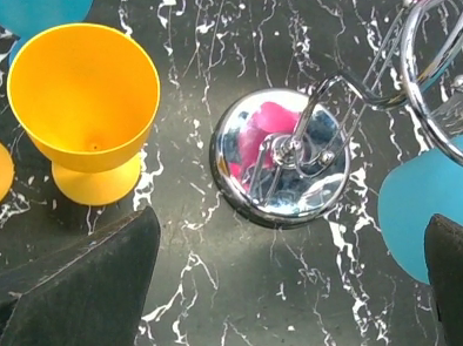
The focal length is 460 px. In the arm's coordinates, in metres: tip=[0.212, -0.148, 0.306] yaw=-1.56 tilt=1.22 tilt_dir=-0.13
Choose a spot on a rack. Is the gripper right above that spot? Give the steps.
Rack: at (277, 151)
Going straight down, the gripper lands at: (175, 282)
Gap right in the image ≈ 0.083 m
Gap up in the image ≈ 0.126 m
Image right, in the arm's axes = (cos(yaw), sin(yaw)) = (cos(-1.56), sin(-1.56)) = (0.011, -1.000)
Image up, in the arm's axes = (-sin(yaw), cos(yaw)) = (1.000, 0.011)
Move = gap right · image right + gap up · image up = 0.083 · (0.011, -1.000) + 0.126 · (1.000, 0.011) = (0.127, -0.082) m
Goal = tip + move = (0.212, -0.148) + (0.127, -0.082) = (0.339, -0.230) m
Distance to move = √(0.127² + (-0.082)²) = 0.151 m
Lined up (within 0.02 m)? 0.151 ≥ 0.02, so no
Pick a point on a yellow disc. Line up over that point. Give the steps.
Yellow disc: at (89, 189)
Going straight down, the gripper lands at: (175, 282)
Gap right in the image ≈ -0.081 m
Gap up in the image ≈ 0.075 m
Image right, in the arm's axes = (cos(yaw), sin(yaw)) = (cos(-1.56), sin(-1.56)) = (0.011, -1.000)
Image up, in the arm's axes = (-sin(yaw), cos(yaw)) = (1.000, 0.011)
Move = gap right · image right + gap up · image up = -0.081 · (0.011, -1.000) + 0.075 · (1.000, 0.011) = (0.074, 0.082) m
Goal = tip + move = (0.212, -0.148) + (0.074, 0.082) = (0.286, -0.066) m
Distance to move = √(0.074² + 0.082²) = 0.110 m
Lined up to begin with (within 0.02 m)? 0.110 ≥ 0.02, so no
